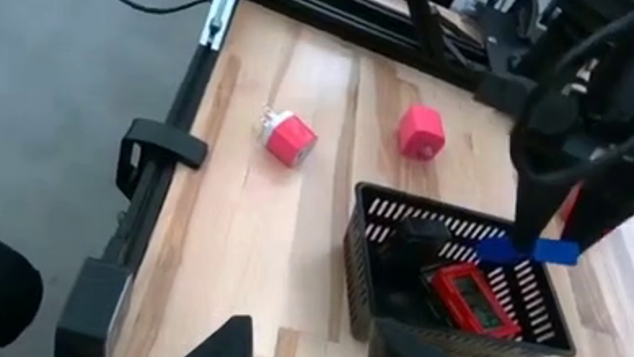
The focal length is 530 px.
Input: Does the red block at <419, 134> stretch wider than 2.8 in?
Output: No.
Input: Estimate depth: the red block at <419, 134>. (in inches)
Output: 19.0 in or so.
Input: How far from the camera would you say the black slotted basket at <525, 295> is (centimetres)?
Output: It's about 39.5 cm away.
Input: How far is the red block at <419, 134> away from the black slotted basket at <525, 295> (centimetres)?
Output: Around 17.4 cm, point to point.
